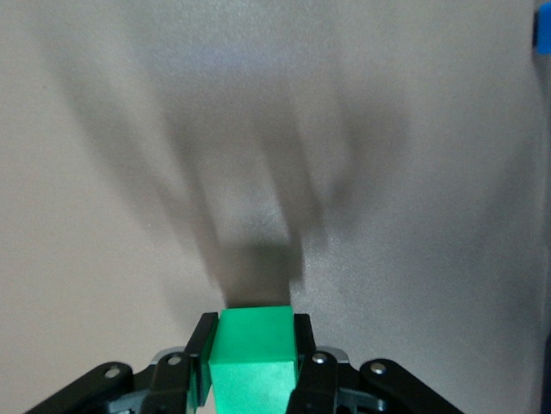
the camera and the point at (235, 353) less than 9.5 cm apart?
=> Nope
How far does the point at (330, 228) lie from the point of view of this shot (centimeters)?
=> About 16.0 cm
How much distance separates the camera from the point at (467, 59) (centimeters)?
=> About 13.2 cm
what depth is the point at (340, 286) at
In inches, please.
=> About 6.8 in
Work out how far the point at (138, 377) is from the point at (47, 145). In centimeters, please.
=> About 10.7 cm
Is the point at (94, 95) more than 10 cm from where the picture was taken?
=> Yep
